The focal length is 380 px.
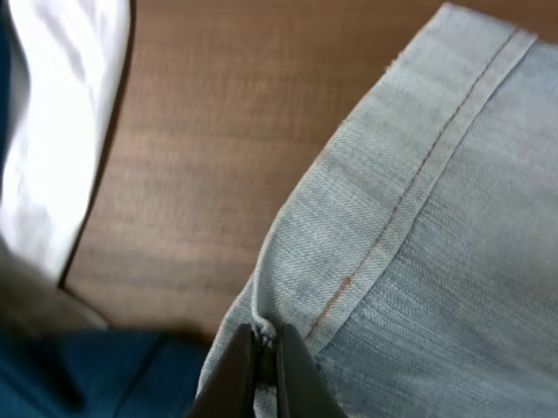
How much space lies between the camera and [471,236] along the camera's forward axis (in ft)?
0.510

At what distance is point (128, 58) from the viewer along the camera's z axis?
177 millimetres

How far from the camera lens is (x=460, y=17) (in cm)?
16.5

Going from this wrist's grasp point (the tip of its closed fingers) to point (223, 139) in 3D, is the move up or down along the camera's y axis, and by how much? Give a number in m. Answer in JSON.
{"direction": "up", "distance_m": 0.065}

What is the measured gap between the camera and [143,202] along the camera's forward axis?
170 millimetres

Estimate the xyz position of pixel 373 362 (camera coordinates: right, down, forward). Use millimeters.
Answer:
(37, 60, 147)

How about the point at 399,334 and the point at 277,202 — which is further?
the point at 277,202

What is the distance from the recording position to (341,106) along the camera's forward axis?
0.168m

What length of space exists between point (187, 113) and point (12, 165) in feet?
0.273

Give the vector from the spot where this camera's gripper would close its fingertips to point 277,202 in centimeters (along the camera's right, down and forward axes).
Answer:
(0.2, -3.7, 7.1)

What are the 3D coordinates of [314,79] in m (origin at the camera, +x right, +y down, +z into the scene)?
(0.016, -0.058, 0.170)

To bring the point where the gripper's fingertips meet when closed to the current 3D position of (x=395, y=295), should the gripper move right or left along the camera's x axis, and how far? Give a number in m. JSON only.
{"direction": "right", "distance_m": 0.048}

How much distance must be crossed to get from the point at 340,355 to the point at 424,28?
0.468 feet

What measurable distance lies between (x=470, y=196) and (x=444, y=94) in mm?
45

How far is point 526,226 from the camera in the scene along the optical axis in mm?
156

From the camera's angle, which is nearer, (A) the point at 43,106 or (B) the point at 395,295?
(B) the point at 395,295

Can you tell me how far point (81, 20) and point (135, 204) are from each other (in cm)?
8.8

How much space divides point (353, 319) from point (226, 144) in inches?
3.62

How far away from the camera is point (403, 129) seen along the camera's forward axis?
161 mm

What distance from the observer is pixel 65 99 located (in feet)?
0.554

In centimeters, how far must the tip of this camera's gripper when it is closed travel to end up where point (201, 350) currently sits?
7.6

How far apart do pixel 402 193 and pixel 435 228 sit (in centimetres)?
1.9

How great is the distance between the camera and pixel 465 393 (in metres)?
0.152

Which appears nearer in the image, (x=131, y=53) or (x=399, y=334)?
(x=399, y=334)

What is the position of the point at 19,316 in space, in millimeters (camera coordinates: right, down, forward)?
(-117, 48, 166)
